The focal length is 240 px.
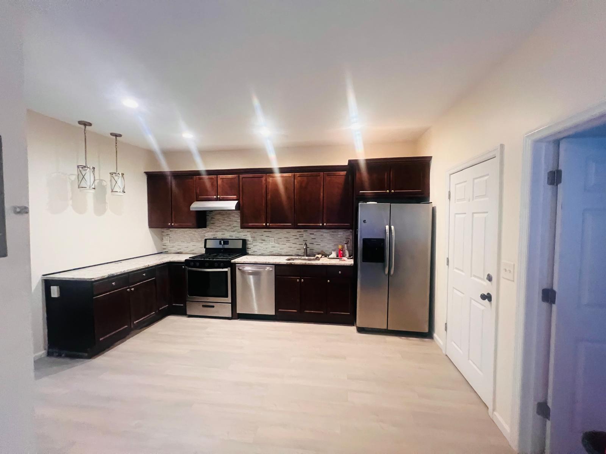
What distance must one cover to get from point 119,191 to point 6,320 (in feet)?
8.58

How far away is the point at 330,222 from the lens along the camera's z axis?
12.8ft

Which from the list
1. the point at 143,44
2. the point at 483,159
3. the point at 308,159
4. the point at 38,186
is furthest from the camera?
the point at 308,159

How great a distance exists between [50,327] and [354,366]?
3455 mm

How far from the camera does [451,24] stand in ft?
4.85

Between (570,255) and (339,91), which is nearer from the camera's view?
(570,255)

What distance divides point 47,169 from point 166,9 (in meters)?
2.66

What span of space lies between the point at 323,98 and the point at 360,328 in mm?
2968

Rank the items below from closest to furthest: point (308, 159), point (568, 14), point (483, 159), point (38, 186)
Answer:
point (568, 14)
point (483, 159)
point (38, 186)
point (308, 159)

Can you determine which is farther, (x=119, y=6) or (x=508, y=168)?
(x=508, y=168)

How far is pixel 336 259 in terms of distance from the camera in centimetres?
385

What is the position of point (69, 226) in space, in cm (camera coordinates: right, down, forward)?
(-289, 0, 303)

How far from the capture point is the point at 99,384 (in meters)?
2.34

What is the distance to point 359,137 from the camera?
3.65 meters

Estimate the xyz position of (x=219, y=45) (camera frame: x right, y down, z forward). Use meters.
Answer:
(-0.57, -1.23, 1.65)

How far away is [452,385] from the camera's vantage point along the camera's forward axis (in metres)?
2.32

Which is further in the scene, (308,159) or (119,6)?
(308,159)

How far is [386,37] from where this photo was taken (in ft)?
5.19

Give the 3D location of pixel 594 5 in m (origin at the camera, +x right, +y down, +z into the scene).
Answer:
(1.38, -1.05, 1.16)

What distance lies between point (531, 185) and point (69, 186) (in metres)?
4.58

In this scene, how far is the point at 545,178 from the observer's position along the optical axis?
1.51 metres

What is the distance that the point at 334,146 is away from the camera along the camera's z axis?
4.12 meters

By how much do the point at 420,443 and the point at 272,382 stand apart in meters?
1.30
